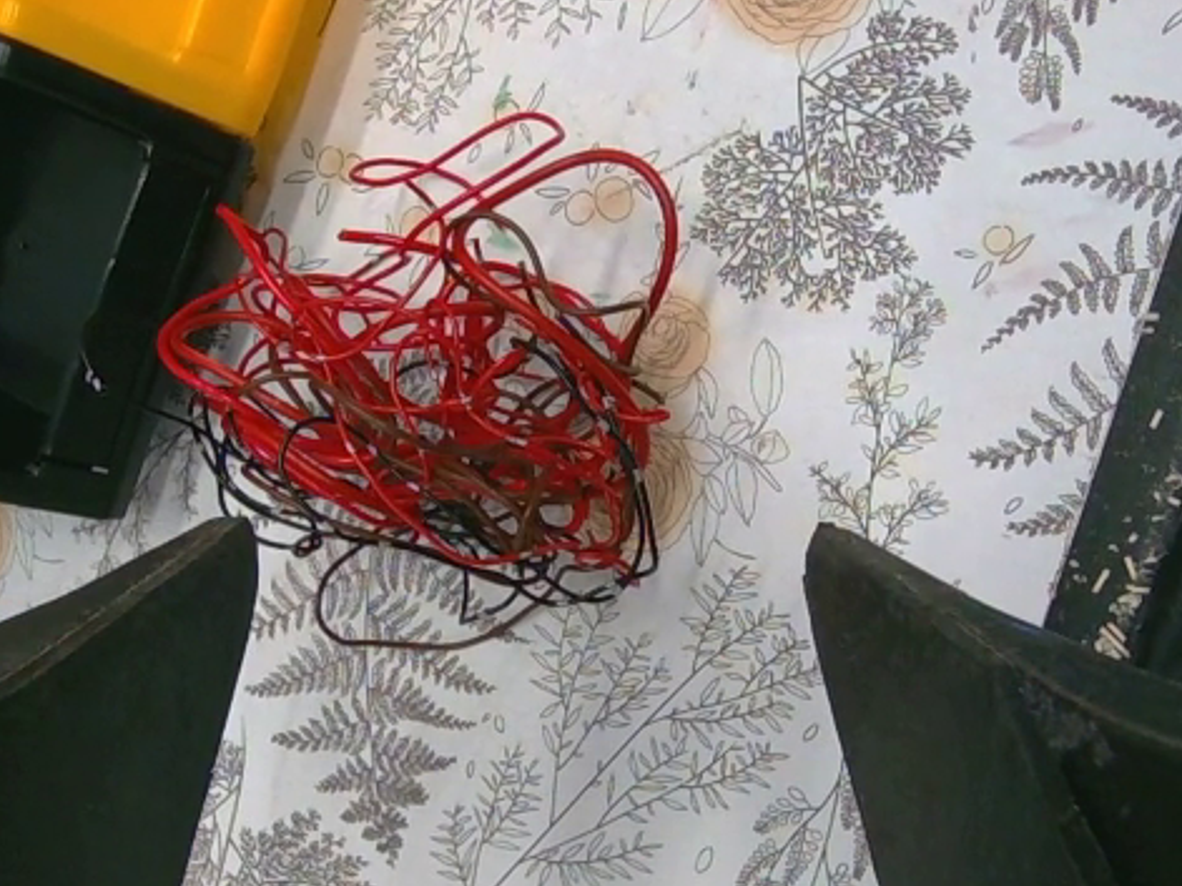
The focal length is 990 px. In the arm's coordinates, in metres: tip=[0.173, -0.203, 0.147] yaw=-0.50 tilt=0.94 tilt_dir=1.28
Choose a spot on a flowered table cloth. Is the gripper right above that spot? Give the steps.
Flowered table cloth: pixel (914, 53)
Spot straight below the gripper: (665, 510)
Gap right in the image: about 0.066 m
Gap up in the image: about 0.121 m
Image right, in the arm's axes = (cos(yaw), sin(yaw)) = (cos(-0.50), sin(-0.50)) = (0.878, -0.479)
Image up, in the arm's axes = (-sin(yaw), cos(yaw)) = (0.479, 0.878)
Move = gap right * image right + gap up * image up = 0.066 * (0.878, -0.479) + 0.121 * (0.479, 0.878) = (0.116, 0.075) m
Goal = tip + move = (0.173, -0.203) + (0.116, 0.075) = (0.289, -0.128) m
Length of the move = sqrt(0.116^2 + 0.075^2) = 0.138 m
Lined up (within 0.02 m)? 0.138 >= 0.02, so no
